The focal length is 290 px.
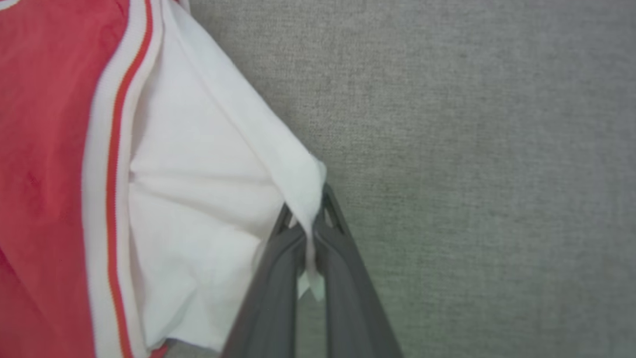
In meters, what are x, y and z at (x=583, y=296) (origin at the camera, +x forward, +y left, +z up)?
(0.114, -0.107, -0.048)

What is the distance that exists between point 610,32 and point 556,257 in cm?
10.8

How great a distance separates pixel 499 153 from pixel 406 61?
0.056 metres

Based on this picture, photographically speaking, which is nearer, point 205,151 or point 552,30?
point 205,151

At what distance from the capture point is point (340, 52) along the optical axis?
0.128 meters

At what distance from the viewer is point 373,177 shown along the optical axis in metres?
0.122

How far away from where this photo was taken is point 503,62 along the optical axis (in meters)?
0.126

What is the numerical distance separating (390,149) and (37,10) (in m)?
0.184

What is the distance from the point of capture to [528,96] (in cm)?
12.4

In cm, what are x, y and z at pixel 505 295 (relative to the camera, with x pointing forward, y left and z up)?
(11.6, -7.5, -4.7)

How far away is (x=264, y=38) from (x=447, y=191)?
0.106m

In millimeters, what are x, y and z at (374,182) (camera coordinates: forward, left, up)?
(121, -24, -1)

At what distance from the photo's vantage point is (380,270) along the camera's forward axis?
0.118 meters

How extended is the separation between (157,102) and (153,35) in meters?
0.027

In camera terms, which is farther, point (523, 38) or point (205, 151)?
point (523, 38)

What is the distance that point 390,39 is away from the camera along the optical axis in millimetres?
128

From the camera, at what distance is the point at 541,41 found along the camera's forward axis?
127 millimetres

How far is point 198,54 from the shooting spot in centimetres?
10.8

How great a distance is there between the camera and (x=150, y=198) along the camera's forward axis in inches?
4.16

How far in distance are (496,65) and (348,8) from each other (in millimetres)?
71
